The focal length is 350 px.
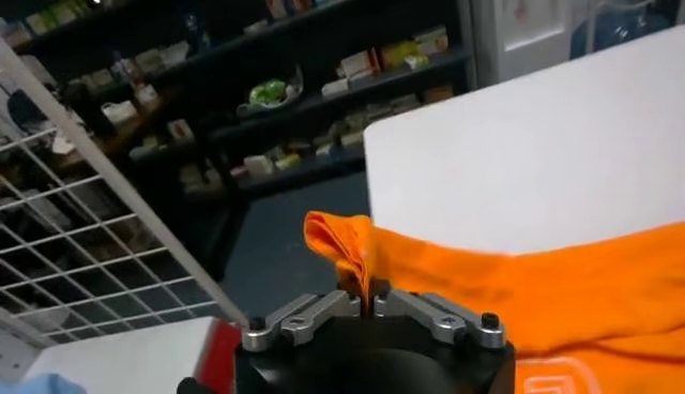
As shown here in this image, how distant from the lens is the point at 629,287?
0.908 ft

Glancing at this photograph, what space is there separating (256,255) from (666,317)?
167.2 centimetres

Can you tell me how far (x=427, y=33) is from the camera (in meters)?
1.667

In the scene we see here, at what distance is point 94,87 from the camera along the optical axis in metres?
1.845

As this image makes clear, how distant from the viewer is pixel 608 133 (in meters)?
0.413

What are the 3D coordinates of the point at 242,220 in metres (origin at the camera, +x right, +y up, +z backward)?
(-0.601, -0.114, -2.046)

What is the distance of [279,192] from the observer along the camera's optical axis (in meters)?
2.135

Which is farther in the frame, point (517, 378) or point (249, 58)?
point (249, 58)

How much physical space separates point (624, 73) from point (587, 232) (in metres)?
0.313

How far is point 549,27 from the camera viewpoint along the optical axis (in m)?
1.425

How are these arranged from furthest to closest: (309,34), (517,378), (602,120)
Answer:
(309,34)
(602,120)
(517,378)

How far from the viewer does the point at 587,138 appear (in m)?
0.418

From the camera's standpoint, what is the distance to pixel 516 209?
1.230ft

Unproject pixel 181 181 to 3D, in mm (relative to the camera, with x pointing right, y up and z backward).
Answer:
(-1039, 119, -2216)

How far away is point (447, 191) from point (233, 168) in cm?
184.9

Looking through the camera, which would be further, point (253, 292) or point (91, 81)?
point (91, 81)

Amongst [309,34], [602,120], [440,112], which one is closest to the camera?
[602,120]

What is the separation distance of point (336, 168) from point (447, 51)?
87.6 cm

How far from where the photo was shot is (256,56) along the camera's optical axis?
5.944 ft

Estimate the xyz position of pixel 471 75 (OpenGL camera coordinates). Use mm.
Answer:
(633, 627, -1762)

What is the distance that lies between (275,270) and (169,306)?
0.509 m

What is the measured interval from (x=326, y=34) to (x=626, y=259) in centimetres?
173.2
